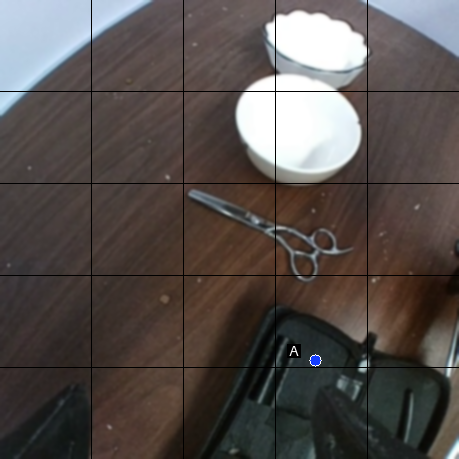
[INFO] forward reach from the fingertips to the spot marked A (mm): 115
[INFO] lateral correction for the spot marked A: right
